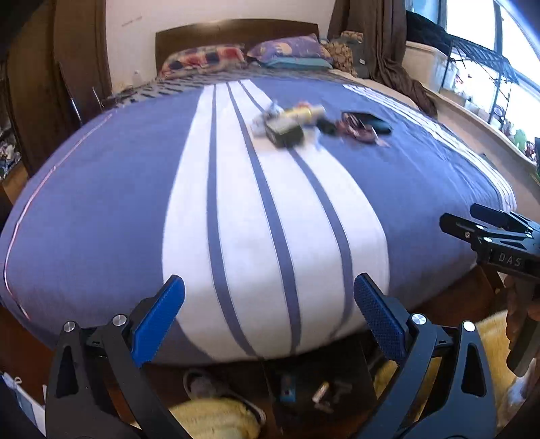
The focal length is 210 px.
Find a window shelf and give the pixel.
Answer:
(485, 55)

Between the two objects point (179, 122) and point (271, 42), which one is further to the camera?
point (271, 42)

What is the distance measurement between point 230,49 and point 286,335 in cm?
165.3

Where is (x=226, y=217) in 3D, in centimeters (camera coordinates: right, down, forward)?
(-4.0, 0.0, 18.5)

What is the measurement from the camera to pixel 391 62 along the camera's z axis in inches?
38.02

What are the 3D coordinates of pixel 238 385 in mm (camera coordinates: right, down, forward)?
(-87, 444, 416)

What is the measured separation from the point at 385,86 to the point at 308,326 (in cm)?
149.2

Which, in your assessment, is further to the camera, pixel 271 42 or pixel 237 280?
pixel 271 42

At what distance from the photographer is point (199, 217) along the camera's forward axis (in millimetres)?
186

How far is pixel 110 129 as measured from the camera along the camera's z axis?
42.6cm

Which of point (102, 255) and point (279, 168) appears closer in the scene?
point (102, 255)

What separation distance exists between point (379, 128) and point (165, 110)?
54.5 centimetres

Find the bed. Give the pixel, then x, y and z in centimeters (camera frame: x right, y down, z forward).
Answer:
(101, 209), at (-21.1, -1.0, 19.5)

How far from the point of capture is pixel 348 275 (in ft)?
0.557

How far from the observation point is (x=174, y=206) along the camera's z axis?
0.646 ft

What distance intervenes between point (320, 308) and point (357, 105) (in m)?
0.585

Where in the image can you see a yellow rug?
(209, 419)

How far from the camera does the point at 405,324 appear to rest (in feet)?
0.195

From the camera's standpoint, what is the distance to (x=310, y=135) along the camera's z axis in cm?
31.2

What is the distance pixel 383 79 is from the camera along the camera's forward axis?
106.5cm
